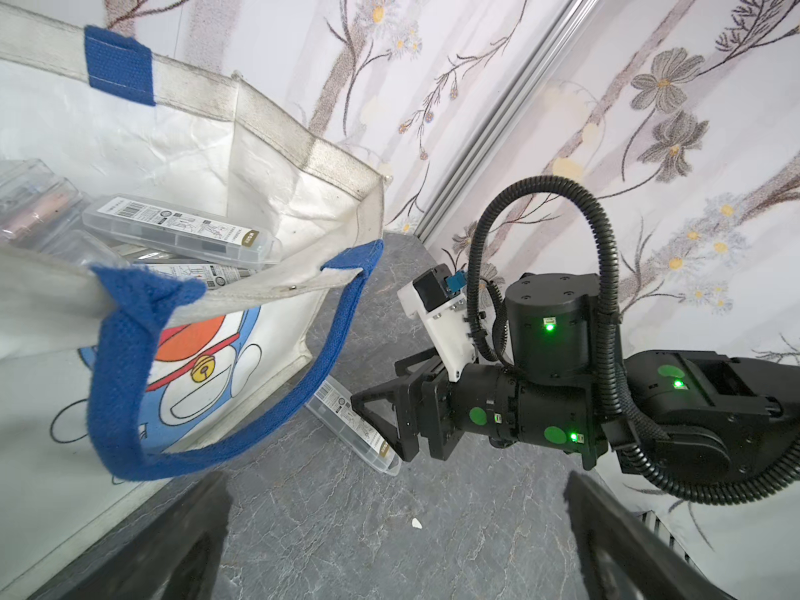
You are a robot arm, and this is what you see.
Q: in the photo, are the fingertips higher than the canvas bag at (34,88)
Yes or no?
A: No.
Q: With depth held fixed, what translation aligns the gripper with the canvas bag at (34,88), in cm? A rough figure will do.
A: 24 to the left, 10 up
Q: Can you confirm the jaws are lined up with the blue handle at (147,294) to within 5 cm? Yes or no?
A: No.
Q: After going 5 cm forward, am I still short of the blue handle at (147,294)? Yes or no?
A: No.
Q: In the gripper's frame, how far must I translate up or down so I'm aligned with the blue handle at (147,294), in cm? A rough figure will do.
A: 4 up
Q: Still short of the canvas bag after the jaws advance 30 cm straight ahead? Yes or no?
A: No.
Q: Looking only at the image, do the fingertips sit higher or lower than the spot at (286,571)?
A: Higher.
